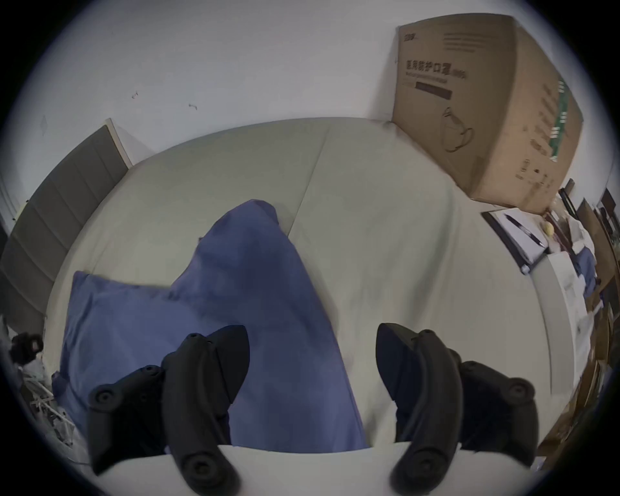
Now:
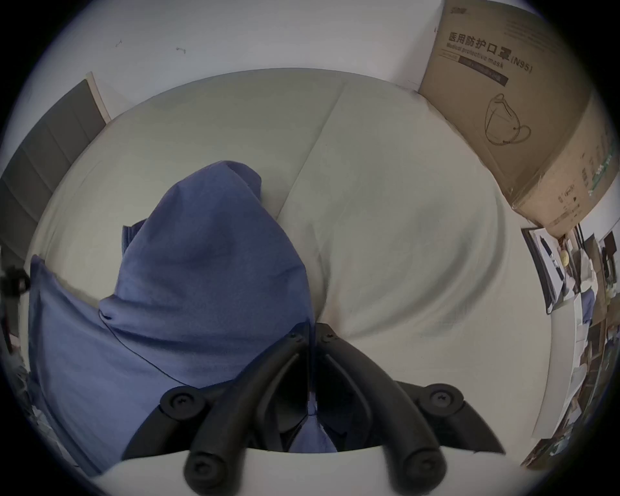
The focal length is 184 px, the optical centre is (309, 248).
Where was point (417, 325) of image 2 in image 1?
[371, 273]
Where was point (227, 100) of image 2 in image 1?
[243, 157]
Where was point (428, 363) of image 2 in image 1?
[382, 295]
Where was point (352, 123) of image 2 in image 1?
[331, 167]
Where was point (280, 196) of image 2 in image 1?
[289, 218]
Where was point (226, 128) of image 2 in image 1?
[249, 180]
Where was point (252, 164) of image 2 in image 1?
[271, 202]
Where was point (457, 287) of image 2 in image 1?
[401, 254]
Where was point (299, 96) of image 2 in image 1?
[294, 149]
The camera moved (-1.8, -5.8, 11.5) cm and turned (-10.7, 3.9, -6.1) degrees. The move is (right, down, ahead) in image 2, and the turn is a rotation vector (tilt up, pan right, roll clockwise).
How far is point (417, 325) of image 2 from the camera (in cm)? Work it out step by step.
Same point in image 1: (371, 273)
Lens distortion: too large to triangulate
Estimated depth ≈ 10.8 cm
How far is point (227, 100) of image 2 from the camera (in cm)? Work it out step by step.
Same point in image 1: (243, 157)
Lens distortion: too large to triangulate
Estimated depth ≈ 25.5 cm
